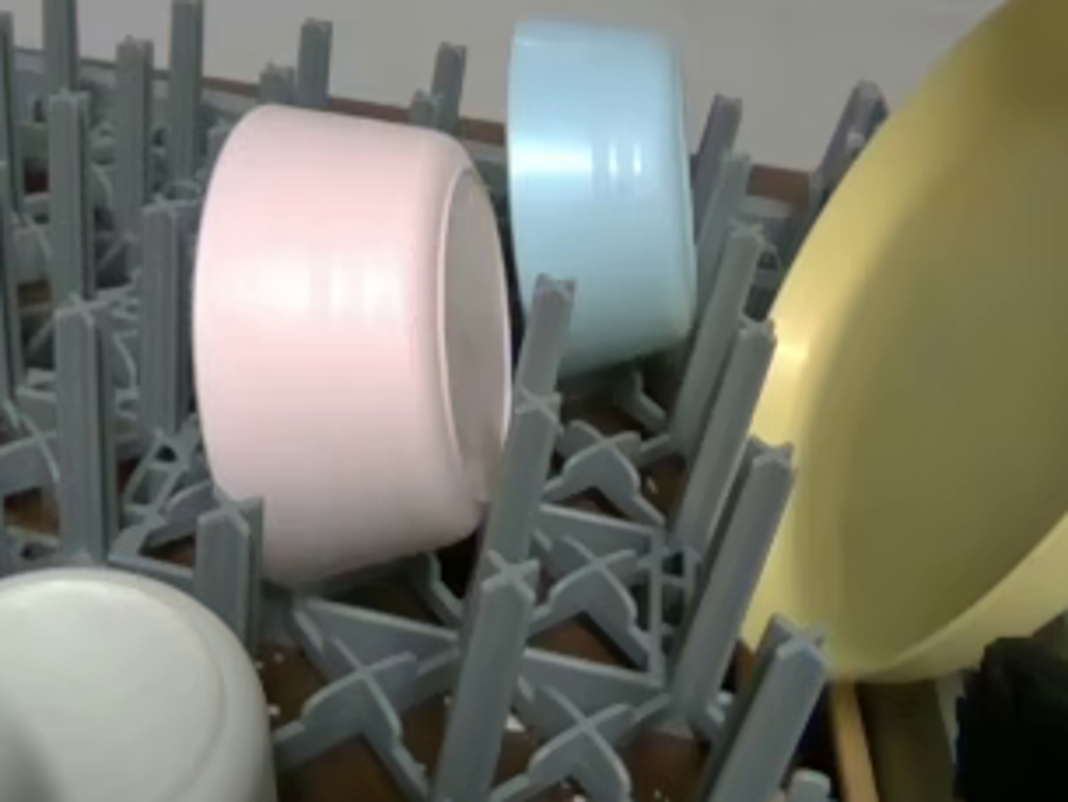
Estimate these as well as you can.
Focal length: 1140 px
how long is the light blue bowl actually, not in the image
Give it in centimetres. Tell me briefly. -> It comes to about 10.0 cm.
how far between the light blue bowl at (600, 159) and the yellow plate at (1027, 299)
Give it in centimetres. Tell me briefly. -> Looks like 11.3 cm.
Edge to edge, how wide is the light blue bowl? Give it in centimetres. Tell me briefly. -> That'd be about 5.0 cm.
